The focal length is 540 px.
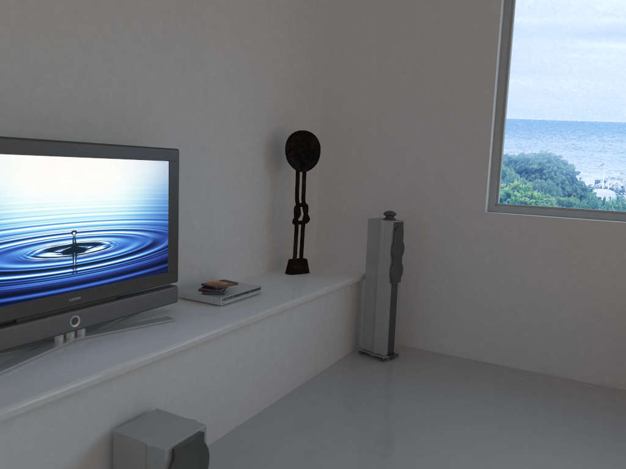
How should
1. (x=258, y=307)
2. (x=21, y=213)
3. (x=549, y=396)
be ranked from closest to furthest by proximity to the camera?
(x=21, y=213) < (x=258, y=307) < (x=549, y=396)

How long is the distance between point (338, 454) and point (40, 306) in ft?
5.40

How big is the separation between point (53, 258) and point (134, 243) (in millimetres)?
459

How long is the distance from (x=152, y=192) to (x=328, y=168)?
7.49 feet

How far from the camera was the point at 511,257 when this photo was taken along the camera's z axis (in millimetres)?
4186

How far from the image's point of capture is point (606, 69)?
3.88m

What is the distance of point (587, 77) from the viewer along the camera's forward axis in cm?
394

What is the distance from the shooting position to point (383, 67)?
4.55 m

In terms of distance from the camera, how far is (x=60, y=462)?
6.85 ft

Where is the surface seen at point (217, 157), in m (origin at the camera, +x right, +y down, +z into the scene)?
(-0.65, -0.52, 3.67)

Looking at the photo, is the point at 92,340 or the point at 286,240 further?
the point at 286,240

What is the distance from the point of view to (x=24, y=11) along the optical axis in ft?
7.91

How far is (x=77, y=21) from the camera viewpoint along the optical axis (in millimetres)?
2644

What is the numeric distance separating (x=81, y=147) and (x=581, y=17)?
139 inches

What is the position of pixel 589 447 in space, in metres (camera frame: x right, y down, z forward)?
(1.55, 1.19, 3.04)

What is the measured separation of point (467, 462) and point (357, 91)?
10.1 ft

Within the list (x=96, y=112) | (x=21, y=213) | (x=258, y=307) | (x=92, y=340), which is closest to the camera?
(x=21, y=213)

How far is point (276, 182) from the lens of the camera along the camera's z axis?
4333mm

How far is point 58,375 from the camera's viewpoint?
6.93 ft

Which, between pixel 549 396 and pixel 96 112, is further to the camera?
pixel 549 396

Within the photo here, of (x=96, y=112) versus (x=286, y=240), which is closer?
(x=96, y=112)

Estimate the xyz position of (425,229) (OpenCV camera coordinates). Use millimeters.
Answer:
(936, -38, 4498)

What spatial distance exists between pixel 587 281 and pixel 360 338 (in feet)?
5.95
